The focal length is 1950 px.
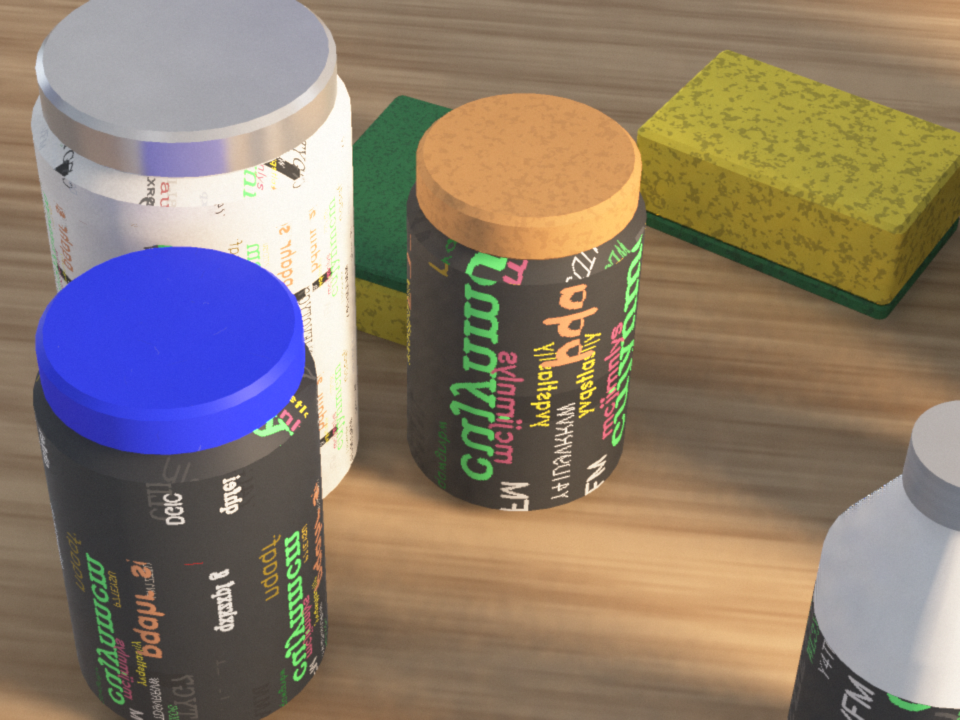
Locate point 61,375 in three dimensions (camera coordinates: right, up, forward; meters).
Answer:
(-0.101, -0.004, 0.470)

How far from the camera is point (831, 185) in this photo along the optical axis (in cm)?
67.6

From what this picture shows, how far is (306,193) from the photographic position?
0.526 meters

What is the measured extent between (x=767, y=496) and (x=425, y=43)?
0.935ft

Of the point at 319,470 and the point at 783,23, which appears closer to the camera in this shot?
the point at 319,470

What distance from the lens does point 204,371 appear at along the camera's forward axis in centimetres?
47.3

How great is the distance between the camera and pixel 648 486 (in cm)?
62.1

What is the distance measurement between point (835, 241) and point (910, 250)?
0.026 metres

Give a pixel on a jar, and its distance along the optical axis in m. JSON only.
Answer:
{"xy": [185, 483], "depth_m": 0.473}

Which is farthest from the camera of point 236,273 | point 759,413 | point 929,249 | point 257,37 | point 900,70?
point 900,70

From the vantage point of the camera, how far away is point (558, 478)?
1.959ft

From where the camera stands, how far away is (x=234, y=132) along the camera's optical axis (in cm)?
50.3

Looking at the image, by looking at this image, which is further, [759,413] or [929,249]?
[929,249]

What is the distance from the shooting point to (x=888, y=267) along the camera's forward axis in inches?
26.33

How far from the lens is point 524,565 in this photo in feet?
1.951

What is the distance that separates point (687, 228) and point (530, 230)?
0.621ft

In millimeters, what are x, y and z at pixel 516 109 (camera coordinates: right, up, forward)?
(11, 74, 572)

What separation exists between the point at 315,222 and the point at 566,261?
71 mm
